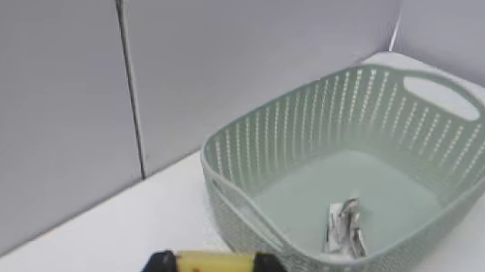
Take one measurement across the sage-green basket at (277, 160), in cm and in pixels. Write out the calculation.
Physical size ≈ 15.8 cm
Opposite edges: (300, 88), (417, 263)
Size in pixels = √((417 − 300)² + (263 − 88)²) = 211 px
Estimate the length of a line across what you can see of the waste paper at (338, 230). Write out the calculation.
Physical size ≈ 2.5 cm
Opposite edges: (326, 232), (359, 227)
Size in pixels = √((359 − 326)² + (232 − 227)²) = 33 px
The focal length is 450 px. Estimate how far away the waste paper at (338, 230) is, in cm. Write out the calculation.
Depth = focal length × physical size / size in pixels = 450 × 2.5 / 33 = 34.1 cm
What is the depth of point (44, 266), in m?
0.346
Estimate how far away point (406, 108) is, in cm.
38.7
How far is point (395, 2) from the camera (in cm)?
55.5
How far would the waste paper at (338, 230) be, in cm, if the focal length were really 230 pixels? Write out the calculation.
Depth = focal length × physical size / size in pixels = 230 × 2.5 / 33 = 17.4 cm
